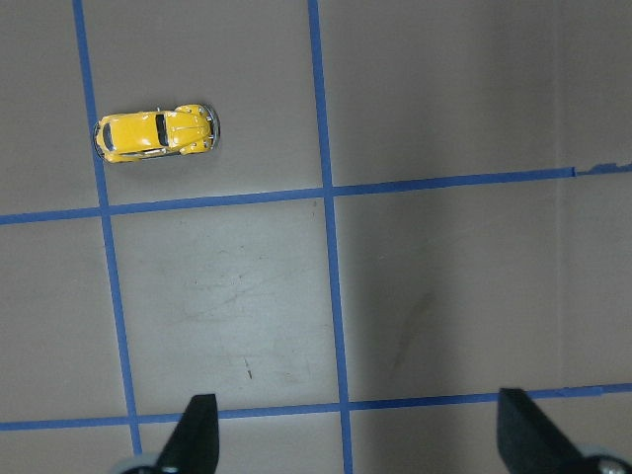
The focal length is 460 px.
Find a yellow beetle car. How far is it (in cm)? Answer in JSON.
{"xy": [123, 137], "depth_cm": 44.4}
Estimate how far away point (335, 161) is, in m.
0.478
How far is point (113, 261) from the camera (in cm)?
49.9
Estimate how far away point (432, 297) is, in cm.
49.3
